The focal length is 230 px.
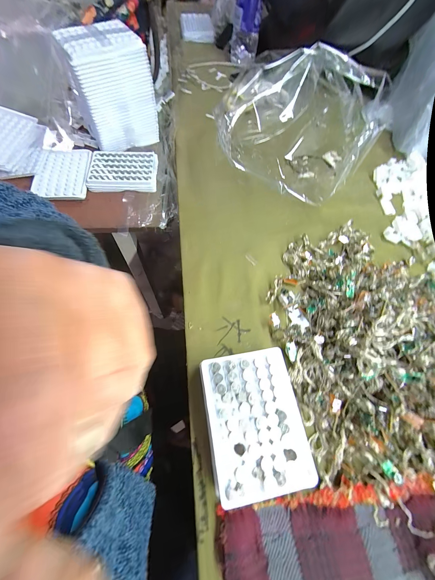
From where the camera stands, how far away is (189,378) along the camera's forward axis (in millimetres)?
279

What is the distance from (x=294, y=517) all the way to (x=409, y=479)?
0.404 ft

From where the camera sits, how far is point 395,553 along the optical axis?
20.8 cm

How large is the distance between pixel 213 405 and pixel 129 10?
27.56 inches

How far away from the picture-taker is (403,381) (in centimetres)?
24.1

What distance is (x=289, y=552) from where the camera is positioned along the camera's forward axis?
0.208 meters

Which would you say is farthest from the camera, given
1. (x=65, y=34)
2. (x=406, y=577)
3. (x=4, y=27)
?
(x=4, y=27)

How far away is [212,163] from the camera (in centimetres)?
42.6

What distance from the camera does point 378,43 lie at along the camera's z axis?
0.463 meters

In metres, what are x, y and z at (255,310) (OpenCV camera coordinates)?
(0.053, 0.029, 0.321)

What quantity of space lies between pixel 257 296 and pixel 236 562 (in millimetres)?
267

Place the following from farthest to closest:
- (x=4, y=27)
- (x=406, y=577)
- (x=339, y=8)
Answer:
(x=4, y=27), (x=339, y=8), (x=406, y=577)

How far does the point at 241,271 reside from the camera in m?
0.350

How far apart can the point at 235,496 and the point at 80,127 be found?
0.716 meters

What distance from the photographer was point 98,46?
35.9 cm

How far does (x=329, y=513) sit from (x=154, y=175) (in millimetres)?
551

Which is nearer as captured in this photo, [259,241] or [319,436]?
[319,436]

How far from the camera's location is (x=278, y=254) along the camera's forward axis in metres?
0.361

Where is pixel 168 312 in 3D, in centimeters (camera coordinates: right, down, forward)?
(-23.1, 10.6, 108.5)

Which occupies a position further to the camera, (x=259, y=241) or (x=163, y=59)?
(x=163, y=59)

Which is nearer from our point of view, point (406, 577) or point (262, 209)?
point (406, 577)

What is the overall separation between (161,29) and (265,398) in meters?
1.154

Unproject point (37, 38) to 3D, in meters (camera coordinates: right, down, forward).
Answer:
(-0.400, -0.559, 0.508)
